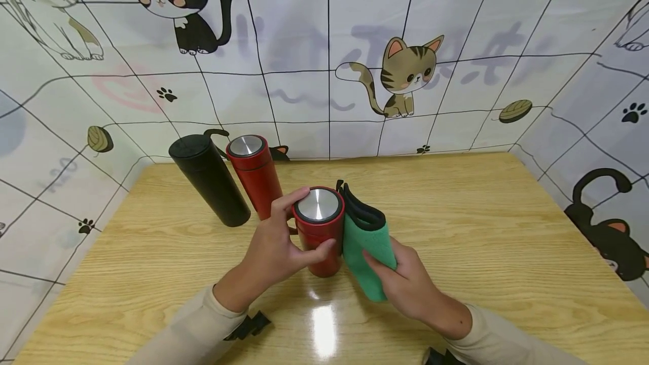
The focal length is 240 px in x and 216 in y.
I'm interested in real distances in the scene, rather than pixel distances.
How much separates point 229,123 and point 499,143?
659mm

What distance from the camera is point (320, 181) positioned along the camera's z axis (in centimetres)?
59.0

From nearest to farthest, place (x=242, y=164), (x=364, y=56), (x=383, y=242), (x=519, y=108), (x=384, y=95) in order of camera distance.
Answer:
(x=383, y=242), (x=242, y=164), (x=364, y=56), (x=384, y=95), (x=519, y=108)

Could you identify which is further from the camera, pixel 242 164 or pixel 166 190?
pixel 166 190

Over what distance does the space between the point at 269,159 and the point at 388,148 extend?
324mm

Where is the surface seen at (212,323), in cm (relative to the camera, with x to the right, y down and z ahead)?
(-12.7, 18.2, 28.3)

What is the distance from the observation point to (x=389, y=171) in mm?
616

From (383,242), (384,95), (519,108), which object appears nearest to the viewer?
(383,242)

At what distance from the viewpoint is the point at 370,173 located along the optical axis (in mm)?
614

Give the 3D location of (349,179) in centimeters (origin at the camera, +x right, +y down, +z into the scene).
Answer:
(7.2, -1.1, 60.2)

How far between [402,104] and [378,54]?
0.410ft

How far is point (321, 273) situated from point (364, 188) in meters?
0.24

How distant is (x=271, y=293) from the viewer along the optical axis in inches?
16.44

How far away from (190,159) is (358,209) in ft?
0.87

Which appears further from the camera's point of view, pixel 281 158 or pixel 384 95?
pixel 281 158

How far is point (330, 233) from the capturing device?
311 millimetres

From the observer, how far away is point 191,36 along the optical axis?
1.291ft

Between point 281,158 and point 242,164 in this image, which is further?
point 281,158

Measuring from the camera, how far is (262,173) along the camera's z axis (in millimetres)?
399

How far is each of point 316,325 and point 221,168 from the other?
1878 millimetres

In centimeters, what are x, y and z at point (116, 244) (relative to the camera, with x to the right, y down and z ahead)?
(-41.9, 14.0, 49.6)

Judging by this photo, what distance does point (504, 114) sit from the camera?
53.9 centimetres

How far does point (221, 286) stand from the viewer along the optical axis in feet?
1.00
